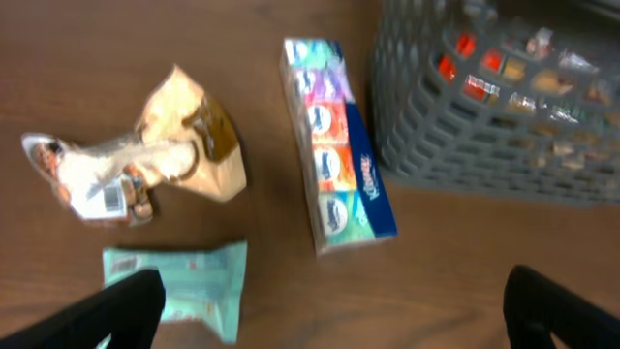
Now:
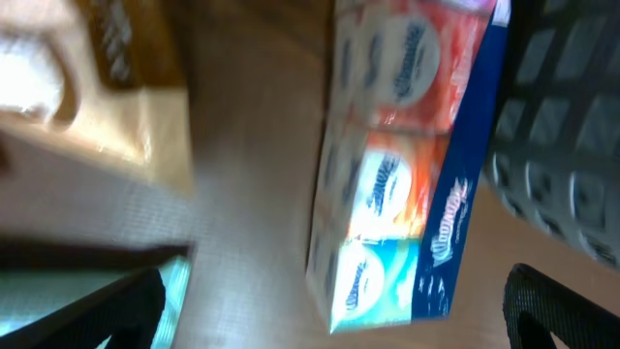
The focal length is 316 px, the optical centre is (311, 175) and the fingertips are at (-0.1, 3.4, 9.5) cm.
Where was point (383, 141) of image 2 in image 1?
[319, 146]
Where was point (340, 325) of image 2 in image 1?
[330, 239]
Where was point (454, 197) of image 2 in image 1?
[364, 164]
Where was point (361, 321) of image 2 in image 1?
[343, 236]
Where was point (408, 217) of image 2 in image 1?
[346, 178]
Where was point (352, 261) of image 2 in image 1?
[325, 201]
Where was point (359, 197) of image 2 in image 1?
[318, 173]
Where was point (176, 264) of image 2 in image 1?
[236, 245]
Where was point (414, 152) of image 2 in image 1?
[335, 149]
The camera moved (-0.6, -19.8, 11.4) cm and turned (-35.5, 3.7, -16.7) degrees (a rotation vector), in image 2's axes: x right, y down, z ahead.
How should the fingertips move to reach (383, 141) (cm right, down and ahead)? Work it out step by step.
Same point in image 1: (319, 146)
Lens distortion: small
With the camera's turn undone = (319, 146) rotated by (35.5, -3.7, 16.7) degrees = (343, -92)
Disparity in y = -92 - 141 = -233 px
Pixels from centre = -92 - 175 = -267 px
Depth = (focal length · move down - pixels from centre · move ahead) / disparity = (316 · (-19.8) - (-267) · 11.4) / (-233) = (-6256.8 - (-3043.8)) / (-233) = -3213 / (-233) = 13.8 cm
Right of the camera = (x - centre x) · depth / focal length = (383 - 311) · 13.8 / 316 = 3.1 cm
Down from the camera = (y - centre y) · depth / focal length = (141 - 175) · 13.8 / 316 = -1.5 cm
Offset = (right, down, depth) - fingertips = (3.1, -1.5, 13.8) - (-0.1, 3.4, 9.5) = (3.2, -4.9, 4.3) cm
Would the fingertips close on that exact spot? no
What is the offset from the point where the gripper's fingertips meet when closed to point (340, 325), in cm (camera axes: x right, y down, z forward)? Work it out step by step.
Same point in image 1: (330, 239)
Lens distortion: small
With the camera's turn undone = (330, 239) rotated by (35.5, -3.7, 16.7) degrees = (320, 37)
Disparity in y = 37 - 325 = -288 px
Pixels from centre = 37 - 175 = -138 px
Depth = (focal length · move down - pixels from centre · move ahead) / disparity = (316 · (-19.8) - (-138) · 11.4) / (-288) = (-6256.8 - (-1573.2)) / (-288) = -4683.6 / (-288) = 16.3 cm
Right of the camera = (x - centre x) · depth / focal length = (340 - 311) · 16.3 / 316 = 1.5 cm
Down from the camera = (y - centre y) · depth / focal length = (325 - 175) · 16.3 / 316 = 7.7 cm
Offset = (right, down, depth) - fingertips = (1.5, 7.7, 16.3) - (-0.1, 3.4, 9.5) = (1.6, 4.3, 6.8) cm
Would the fingertips close on that exact spot? no
